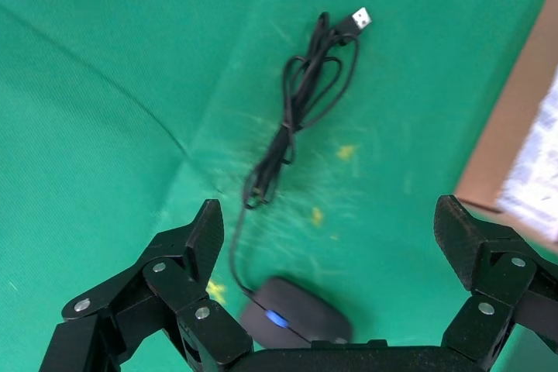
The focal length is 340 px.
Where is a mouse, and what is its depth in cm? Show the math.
Pixel: (294, 314)
Edges: (242, 312), (339, 312)
Span in pixels = 339 − 242 = 97 px
True span ≈ 8.8 cm
Distance = focal length × true span / span in pixels = 340 × 8.8 / 97 = 30.8 cm
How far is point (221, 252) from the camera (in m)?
0.263
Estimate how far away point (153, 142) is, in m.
0.229
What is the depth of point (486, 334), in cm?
7.4
